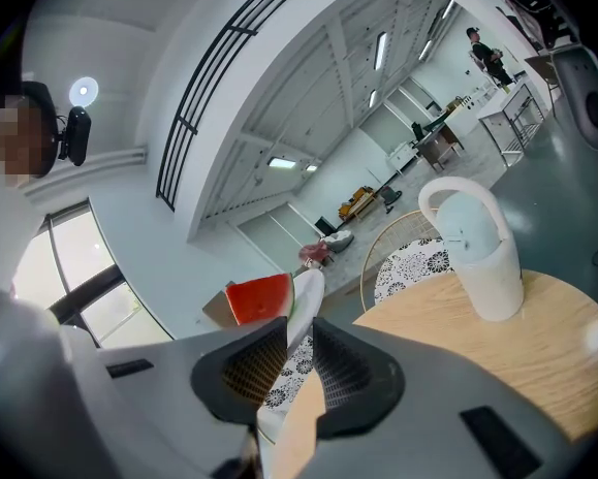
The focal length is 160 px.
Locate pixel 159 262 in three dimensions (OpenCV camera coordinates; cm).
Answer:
(-214.5, 34.5, 191.9)

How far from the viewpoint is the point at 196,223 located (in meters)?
2.309

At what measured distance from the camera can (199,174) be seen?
1.759 metres

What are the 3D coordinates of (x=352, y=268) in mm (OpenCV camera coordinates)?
(1060, 579, 2954)

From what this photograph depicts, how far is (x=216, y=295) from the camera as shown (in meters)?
2.016

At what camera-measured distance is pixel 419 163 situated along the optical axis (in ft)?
13.319

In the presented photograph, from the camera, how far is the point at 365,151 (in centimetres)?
506.2

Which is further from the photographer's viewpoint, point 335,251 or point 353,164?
point 353,164

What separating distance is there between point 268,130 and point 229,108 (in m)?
1.096

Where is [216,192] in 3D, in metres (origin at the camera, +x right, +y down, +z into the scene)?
(-1.495, -0.858, 2.589)

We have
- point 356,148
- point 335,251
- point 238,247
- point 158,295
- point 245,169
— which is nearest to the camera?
point 158,295

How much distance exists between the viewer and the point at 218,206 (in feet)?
10.005

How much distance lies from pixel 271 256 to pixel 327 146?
438.3 centimetres

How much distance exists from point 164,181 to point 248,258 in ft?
7.368

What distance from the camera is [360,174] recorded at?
5.472 meters

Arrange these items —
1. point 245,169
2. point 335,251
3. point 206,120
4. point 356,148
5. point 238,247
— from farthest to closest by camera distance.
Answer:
point 356,148 > point 335,251 > point 238,247 > point 245,169 > point 206,120

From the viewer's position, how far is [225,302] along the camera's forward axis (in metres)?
2.031

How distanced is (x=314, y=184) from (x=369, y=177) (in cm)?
214.5

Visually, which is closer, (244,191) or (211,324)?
(211,324)

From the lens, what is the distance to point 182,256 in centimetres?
224.5

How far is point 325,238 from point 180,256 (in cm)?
370.7

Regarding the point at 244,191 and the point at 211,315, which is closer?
the point at 211,315

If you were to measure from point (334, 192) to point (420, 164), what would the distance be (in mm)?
3244
